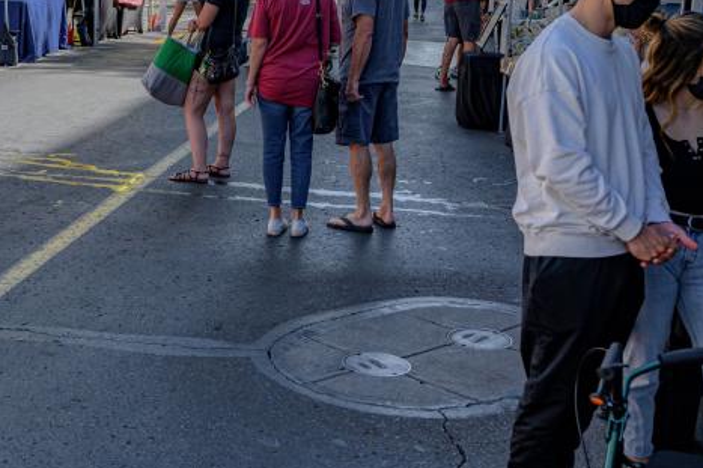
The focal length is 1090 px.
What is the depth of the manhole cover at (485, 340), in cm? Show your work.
Endpoints: (451, 338), (513, 342)
Actual size ≈ 29.3 cm
Apparent size = sqrt((513 - 451)^2 + (342 - 338)^2) = 62 px
Depth = focal length * actual size / apparent size = 1090 * 29.3 / 62 = 515.1 cm
